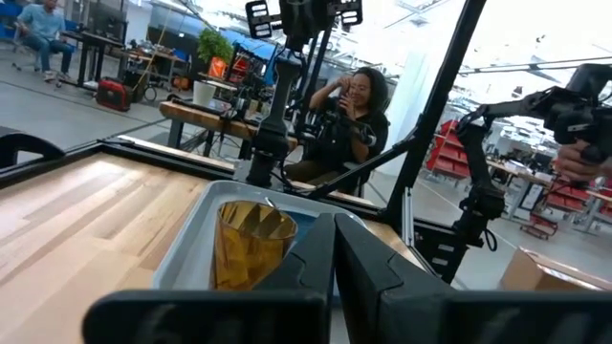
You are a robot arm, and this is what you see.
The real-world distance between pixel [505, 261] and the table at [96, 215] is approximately 13.0 feet.
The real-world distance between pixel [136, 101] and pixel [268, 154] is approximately 17.3 feet.
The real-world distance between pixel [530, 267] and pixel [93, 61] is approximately 20.6 feet.
